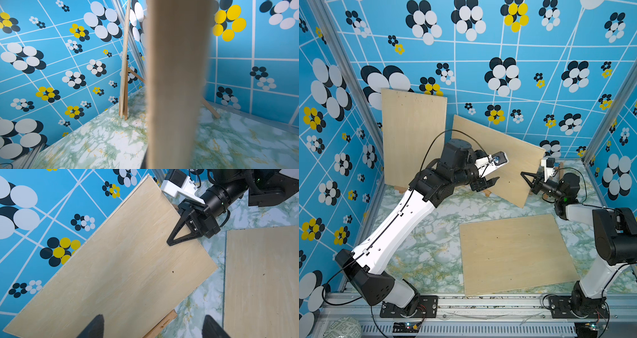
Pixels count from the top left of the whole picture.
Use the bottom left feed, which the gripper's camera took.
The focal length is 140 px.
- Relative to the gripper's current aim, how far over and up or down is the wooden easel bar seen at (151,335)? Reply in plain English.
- Needs 0.7 centimetres right and 35.8 centimetres down to point at the wooden easel bar seen at (151,335).
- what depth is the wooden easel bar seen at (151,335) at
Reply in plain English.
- The depth is 44.6 centimetres.
